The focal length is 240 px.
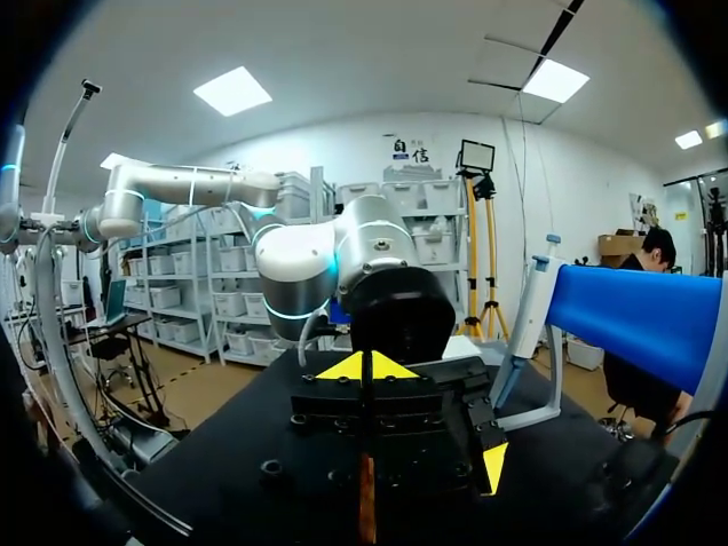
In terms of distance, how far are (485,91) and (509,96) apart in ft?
0.99

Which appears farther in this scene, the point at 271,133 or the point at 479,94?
the point at 271,133

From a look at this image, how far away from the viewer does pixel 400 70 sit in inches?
59.84

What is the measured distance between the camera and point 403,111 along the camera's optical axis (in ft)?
7.26

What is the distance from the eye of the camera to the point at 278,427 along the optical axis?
1.121 ft

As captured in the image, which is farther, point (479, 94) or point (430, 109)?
point (430, 109)

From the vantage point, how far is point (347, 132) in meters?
2.31

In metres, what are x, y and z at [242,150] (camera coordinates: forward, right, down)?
(2.482, -1.550, -1.531)

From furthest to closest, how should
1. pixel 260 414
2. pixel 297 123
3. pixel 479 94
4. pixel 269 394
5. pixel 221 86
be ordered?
1. pixel 297 123
2. pixel 479 94
3. pixel 221 86
4. pixel 269 394
5. pixel 260 414

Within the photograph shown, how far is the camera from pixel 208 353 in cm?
210.8

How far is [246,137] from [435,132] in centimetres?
229.9

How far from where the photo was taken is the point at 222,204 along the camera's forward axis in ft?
1.76

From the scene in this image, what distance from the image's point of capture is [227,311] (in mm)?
2030

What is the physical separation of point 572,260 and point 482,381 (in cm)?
306.0

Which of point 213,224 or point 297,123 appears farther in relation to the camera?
point 297,123

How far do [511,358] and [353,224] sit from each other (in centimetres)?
26.1

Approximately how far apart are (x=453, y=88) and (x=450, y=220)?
1.35 meters

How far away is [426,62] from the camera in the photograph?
1379mm

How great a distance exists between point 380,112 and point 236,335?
109.88 inches

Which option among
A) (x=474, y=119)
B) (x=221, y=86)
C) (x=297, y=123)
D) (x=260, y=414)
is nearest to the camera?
(x=260, y=414)

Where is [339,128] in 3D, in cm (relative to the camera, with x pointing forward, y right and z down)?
(231.9, -28.0, -158.9)

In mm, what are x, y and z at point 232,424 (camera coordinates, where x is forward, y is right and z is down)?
(331, -241, 279)

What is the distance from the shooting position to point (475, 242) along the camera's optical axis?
5.213 feet
